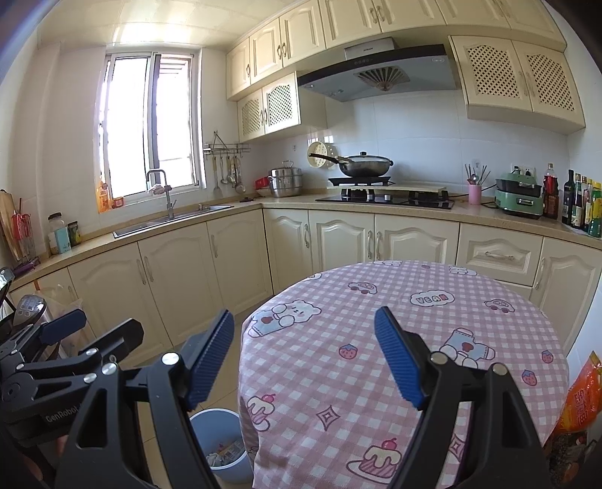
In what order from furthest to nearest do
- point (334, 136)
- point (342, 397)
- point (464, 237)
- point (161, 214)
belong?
point (334, 136) → point (161, 214) → point (464, 237) → point (342, 397)

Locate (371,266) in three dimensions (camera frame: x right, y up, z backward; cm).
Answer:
(17.2, -3.5, -56.7)

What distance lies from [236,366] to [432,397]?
1.29 metres

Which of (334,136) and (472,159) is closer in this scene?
(472,159)

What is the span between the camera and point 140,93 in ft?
3.91

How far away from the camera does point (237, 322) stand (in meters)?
1.51

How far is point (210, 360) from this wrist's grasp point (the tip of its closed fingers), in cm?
6.0

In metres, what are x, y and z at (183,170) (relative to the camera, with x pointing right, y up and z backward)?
(-1.026, 0.698, -1.709)

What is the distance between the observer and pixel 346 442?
6.39 inches

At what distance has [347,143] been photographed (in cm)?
158.3

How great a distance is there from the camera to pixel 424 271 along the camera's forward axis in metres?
0.50

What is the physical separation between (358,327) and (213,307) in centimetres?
122.4

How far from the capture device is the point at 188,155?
1.71 metres

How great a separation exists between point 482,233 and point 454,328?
664mm

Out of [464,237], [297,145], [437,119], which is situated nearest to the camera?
[464,237]

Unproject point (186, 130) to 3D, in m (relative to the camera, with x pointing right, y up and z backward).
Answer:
(-1.019, 1.056, -1.629)

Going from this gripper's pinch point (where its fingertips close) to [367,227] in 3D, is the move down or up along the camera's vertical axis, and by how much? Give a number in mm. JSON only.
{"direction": "up", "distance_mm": 153}

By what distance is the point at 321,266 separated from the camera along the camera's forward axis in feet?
4.44

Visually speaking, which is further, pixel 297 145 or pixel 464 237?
pixel 297 145

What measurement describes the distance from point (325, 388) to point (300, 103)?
1.67 m

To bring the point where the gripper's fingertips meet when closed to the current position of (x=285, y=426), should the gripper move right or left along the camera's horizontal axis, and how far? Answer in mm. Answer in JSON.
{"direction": "left", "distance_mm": 20}

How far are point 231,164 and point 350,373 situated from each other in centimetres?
199.6

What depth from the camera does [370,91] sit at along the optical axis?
4.092 ft

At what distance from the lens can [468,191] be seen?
1.02 m

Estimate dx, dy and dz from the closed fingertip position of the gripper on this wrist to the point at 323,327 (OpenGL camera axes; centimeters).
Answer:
(3.0, -8.3, -22.5)

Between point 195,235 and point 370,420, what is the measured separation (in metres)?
1.24

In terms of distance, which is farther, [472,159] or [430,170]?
[430,170]
